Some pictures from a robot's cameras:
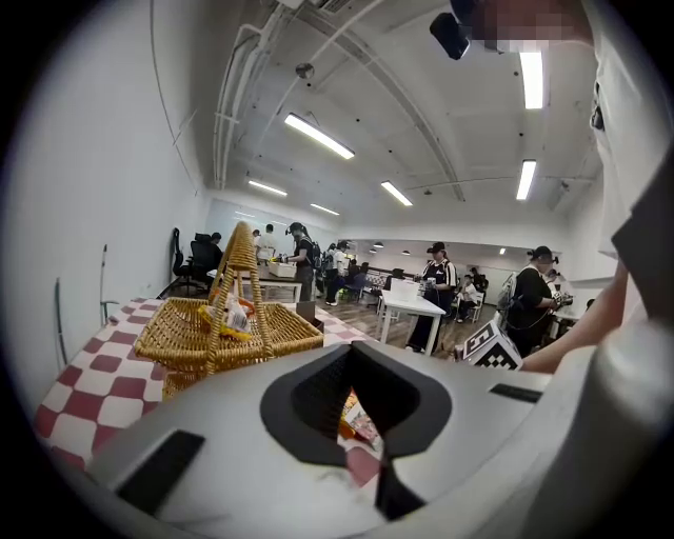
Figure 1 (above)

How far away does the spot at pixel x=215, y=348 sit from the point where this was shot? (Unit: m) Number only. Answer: 0.10
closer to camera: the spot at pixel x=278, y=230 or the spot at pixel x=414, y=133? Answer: spot at pixel x=414, y=133
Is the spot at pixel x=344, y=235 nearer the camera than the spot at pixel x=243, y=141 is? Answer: No.
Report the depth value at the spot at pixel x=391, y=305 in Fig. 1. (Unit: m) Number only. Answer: 1.44
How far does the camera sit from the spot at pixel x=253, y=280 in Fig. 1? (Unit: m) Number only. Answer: 0.13
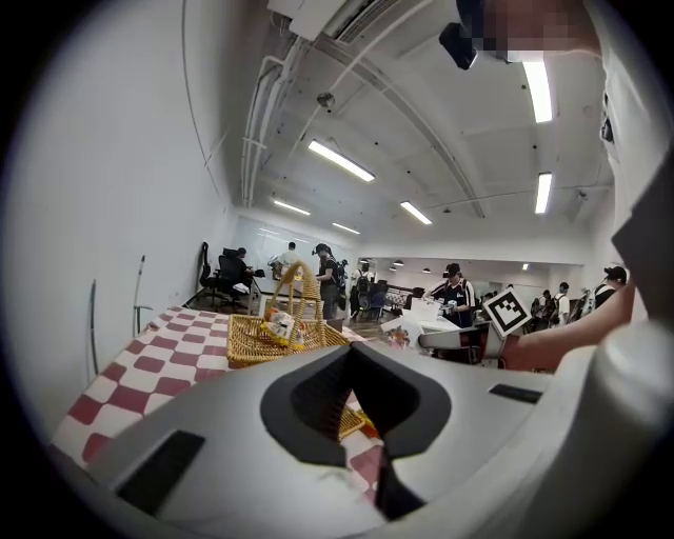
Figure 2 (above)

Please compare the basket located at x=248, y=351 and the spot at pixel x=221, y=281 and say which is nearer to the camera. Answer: basket located at x=248, y=351
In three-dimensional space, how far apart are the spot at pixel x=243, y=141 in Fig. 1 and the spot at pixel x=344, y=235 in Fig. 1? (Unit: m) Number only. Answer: 4.20
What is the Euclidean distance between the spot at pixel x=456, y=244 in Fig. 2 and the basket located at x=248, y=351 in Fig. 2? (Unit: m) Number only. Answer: 5.04
